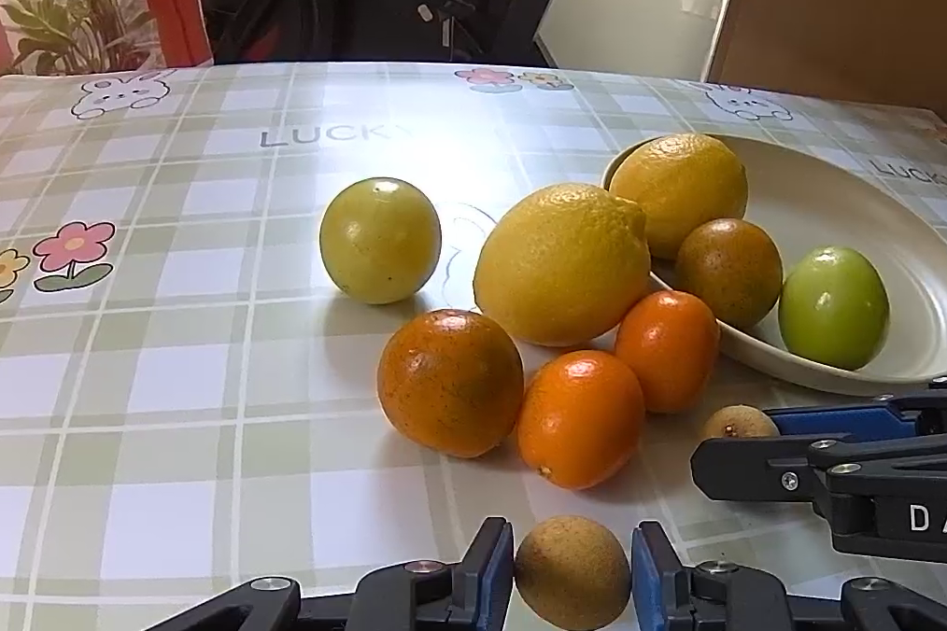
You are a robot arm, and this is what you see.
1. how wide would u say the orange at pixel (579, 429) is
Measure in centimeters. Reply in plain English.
To fit around the orange at pixel (579, 429), the fingers should spread 3.5 cm.
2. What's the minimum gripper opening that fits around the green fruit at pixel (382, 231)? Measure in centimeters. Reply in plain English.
Edge to edge, the green fruit at pixel (382, 231) spans 4.4 cm.
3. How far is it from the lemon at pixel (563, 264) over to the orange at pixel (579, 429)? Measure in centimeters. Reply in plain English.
The segment joining the lemon at pixel (563, 264) and the orange at pixel (579, 429) has a length of 5.8 cm.
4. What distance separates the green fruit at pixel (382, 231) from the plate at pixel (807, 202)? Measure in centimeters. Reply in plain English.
The distance separating the green fruit at pixel (382, 231) and the plate at pixel (807, 202) is roughly 24.4 cm.
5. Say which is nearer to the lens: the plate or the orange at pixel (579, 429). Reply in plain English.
Comparing the plate and the orange at pixel (579, 429), the smaller distance from the camera belongs to the orange.
